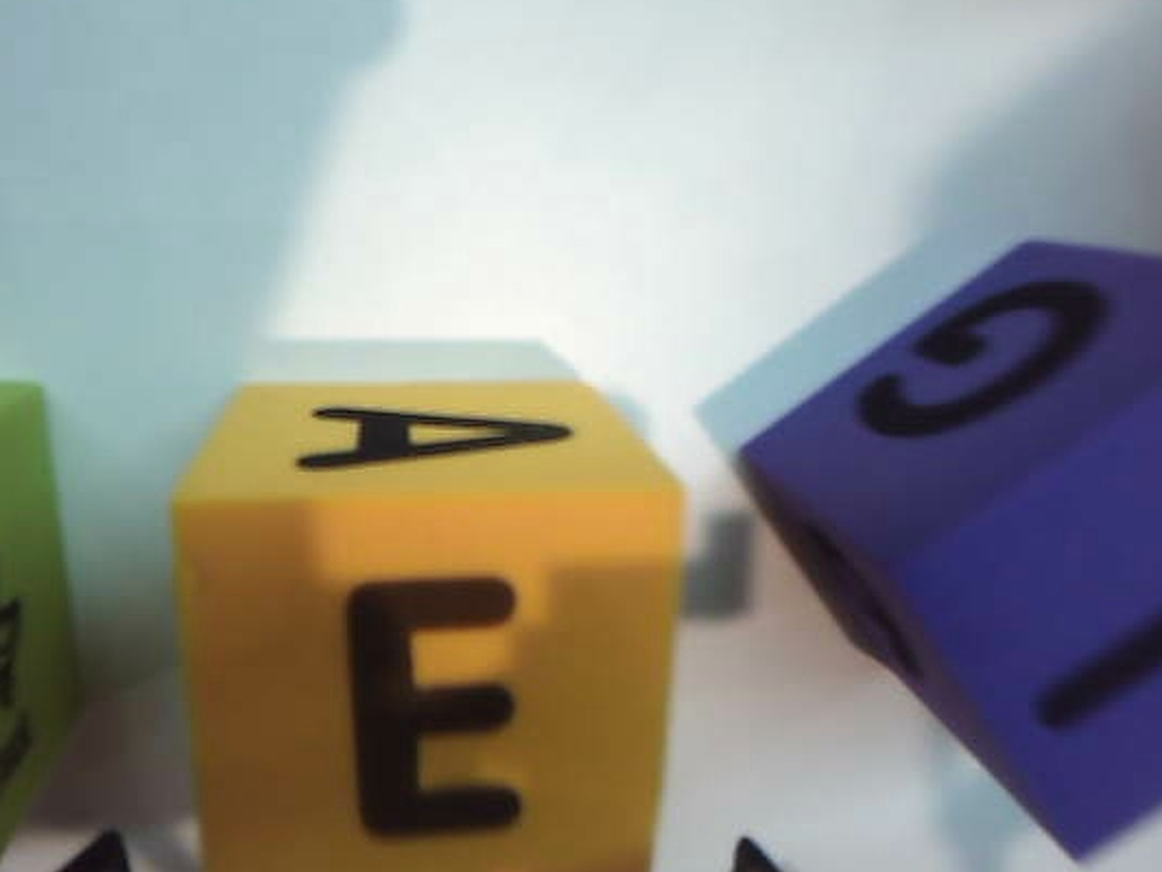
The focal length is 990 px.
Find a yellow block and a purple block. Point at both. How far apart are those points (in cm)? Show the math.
Yellow block: pixel (429, 606), depth ≈ 9.9 cm
Purple block: pixel (981, 495), depth ≈ 10.6 cm
Difference across the image ≈ 5.9 cm
Depth difference = 10.6 - 9.9 = 0.7 cm
Distance = √(difference across the image² + depth difference²) = √(5.9² + 0.7²) = 5.9 cm
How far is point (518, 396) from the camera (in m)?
0.13
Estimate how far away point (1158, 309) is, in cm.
11.2
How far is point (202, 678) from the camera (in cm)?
9.9
